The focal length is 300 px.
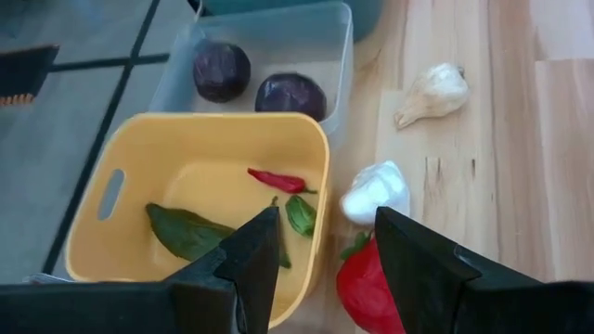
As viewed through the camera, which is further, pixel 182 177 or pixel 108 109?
pixel 108 109

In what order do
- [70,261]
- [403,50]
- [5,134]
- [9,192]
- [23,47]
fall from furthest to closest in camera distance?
[23,47]
[5,134]
[9,192]
[403,50]
[70,261]

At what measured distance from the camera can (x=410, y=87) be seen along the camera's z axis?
293mm

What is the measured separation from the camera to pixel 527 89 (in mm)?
259

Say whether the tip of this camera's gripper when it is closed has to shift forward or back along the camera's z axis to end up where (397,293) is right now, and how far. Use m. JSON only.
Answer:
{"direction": "back", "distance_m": 0.022}

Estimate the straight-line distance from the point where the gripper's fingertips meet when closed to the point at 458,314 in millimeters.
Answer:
55

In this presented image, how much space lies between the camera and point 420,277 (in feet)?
0.24

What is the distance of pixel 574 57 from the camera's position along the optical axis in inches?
10.13

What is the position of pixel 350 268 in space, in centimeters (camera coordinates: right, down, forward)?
(3.3, 6.4, 19.5)

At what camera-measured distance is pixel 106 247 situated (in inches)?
10.28

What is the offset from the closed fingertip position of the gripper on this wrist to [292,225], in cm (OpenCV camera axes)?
(-1.6, 2.8, 14.5)

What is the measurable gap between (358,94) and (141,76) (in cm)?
179.1

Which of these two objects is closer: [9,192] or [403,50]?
[403,50]

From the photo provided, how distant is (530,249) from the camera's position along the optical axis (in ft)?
0.71

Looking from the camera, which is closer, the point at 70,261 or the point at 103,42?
the point at 70,261

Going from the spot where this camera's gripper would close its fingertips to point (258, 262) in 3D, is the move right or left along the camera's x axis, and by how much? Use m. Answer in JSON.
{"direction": "left", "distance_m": 0.020}

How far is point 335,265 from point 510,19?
287 millimetres

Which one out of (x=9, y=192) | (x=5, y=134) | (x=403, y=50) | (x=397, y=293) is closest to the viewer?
(x=397, y=293)

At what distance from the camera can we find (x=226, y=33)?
1.082ft

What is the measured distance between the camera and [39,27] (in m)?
2.29

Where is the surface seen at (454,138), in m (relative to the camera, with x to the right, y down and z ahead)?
(0.136, -0.028, 0.263)

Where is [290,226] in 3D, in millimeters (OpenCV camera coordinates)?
(-9, 51, 272)

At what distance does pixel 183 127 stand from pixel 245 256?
0.23m

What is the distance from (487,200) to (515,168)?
36 millimetres

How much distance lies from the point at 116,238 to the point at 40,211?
178.3 centimetres

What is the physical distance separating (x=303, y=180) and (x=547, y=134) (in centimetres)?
20.6

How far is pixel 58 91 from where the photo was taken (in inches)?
75.44
